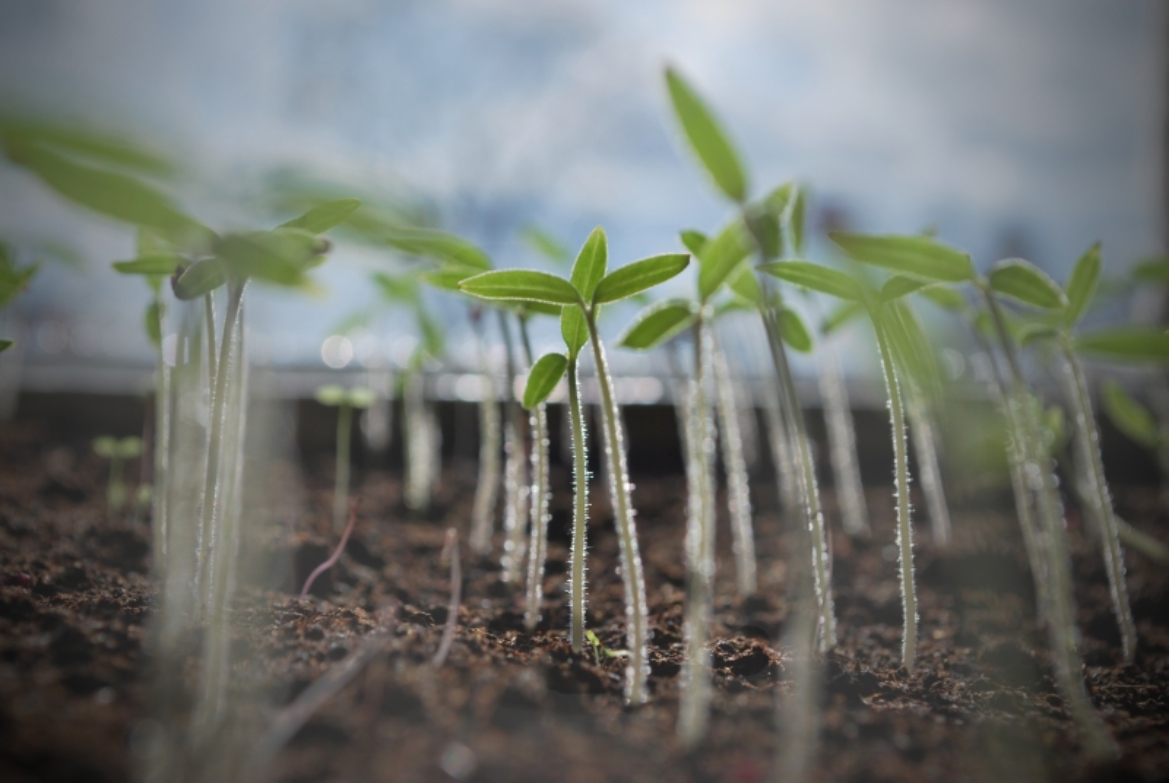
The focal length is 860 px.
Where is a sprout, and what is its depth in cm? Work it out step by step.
Pixel: (344, 437)
Edges: (339, 526), (345, 389)
Size in pixels = √((345 − 339)² + (526 − 389)²) = 137 px
Physical size ≈ 2.8 cm
Distance from the camera = focal length × physical size ÷ size in pixels = 860 × 2.8 ÷ 137 = 17.6 cm
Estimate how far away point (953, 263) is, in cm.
9.6
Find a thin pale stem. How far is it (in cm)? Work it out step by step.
Pixel: (624, 526)
Edges: (592, 313), (645, 699)
Size in pixels = √((645 − 592)² + (699 − 313)²) = 390 px
Physical size ≈ 4.5 cm
Distance from the camera = focal length × physical size ÷ size in pixels = 860 × 4.5 ÷ 390 = 9.9 cm
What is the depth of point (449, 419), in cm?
25.1
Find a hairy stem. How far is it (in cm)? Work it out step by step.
Pixel: (700, 542)
Edges: (691, 744), (705, 310)
Size in pixels = √((705 − 691)² + (744 − 310)²) = 434 px
Physical size ≈ 5.1 cm
Distance from the camera = focal length × physical size ÷ size in pixels = 860 × 5.1 ÷ 434 = 10.1 cm
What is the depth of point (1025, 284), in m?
0.101
